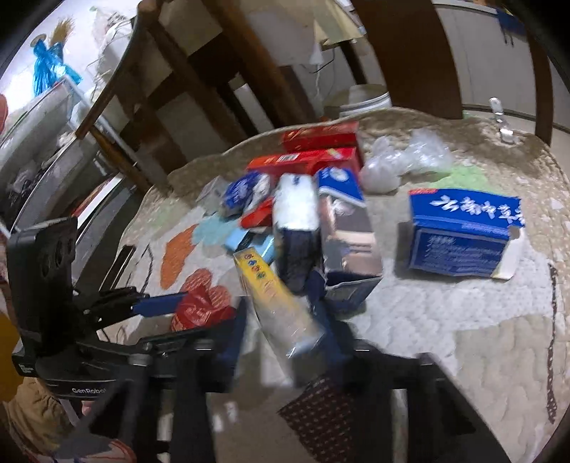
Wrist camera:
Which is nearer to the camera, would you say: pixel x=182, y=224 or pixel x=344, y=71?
Pixel x=182, y=224.
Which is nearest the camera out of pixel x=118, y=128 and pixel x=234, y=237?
Pixel x=234, y=237.
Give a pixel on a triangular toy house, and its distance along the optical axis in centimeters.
Not in the image.
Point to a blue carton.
x=460, y=232
